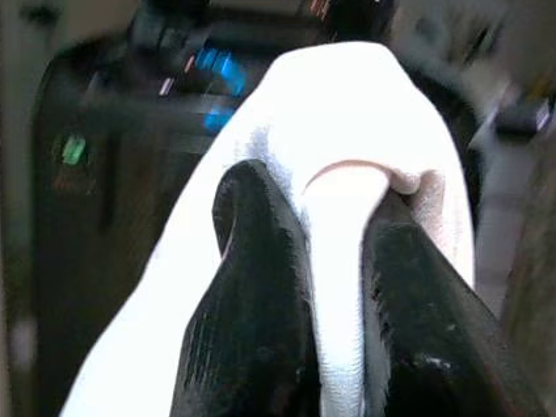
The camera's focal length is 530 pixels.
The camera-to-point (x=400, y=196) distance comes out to 3.3 in.
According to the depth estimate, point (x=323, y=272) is 2.7 in from the camera.
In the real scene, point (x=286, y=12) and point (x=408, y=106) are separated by 35.0 in, point to point.
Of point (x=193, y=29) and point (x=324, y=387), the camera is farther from point (x=193, y=29).
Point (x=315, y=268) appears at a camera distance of 2.7 in.
